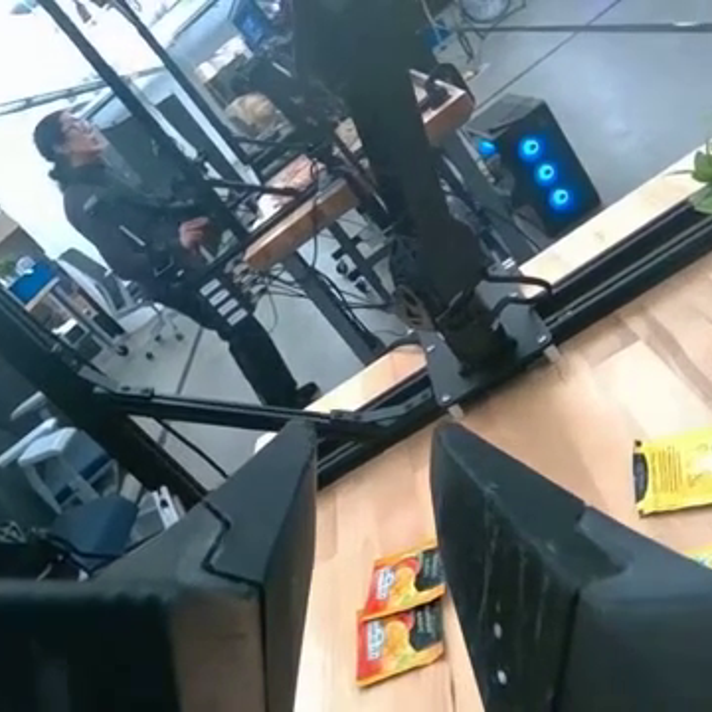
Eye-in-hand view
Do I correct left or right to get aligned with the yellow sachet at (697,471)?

Right

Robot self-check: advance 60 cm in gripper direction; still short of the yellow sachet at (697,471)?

No

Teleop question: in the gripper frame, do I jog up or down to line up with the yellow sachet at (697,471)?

Down

